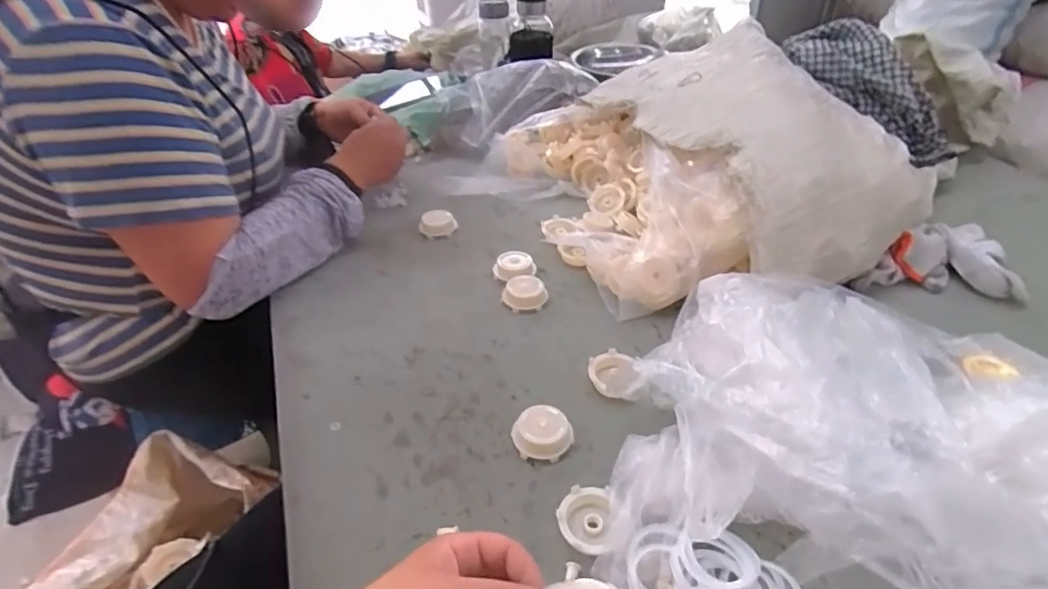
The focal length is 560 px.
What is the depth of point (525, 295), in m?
0.670
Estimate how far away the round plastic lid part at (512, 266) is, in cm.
72.0
